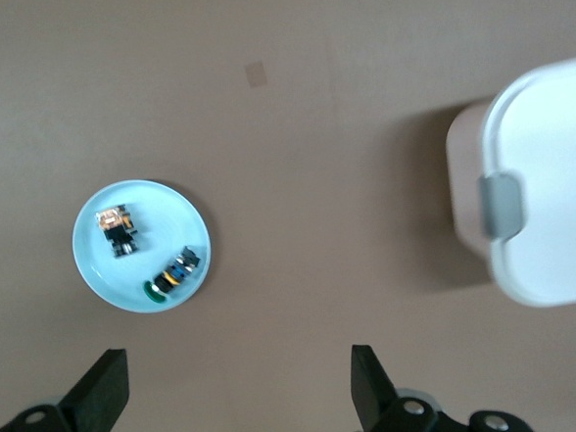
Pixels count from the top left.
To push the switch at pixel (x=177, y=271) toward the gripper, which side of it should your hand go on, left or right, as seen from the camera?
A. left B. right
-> A. left
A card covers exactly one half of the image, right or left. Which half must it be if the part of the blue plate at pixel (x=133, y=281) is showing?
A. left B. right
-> B. right
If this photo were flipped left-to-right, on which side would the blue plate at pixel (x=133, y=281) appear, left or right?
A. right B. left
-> A. right
